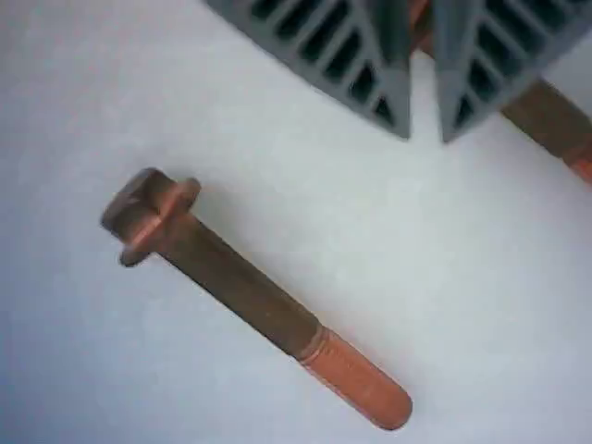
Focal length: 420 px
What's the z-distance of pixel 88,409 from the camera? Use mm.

Depth: 154 millimetres.

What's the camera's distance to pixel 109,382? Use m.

Estimated at 0.158 metres.

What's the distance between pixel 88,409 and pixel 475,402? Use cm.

The distance is about 14.4 centimetres.

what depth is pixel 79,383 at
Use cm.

Approximately 15.8 centimetres.

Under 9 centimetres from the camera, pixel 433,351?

no

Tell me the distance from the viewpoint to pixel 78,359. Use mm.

Close to 161 millimetres.

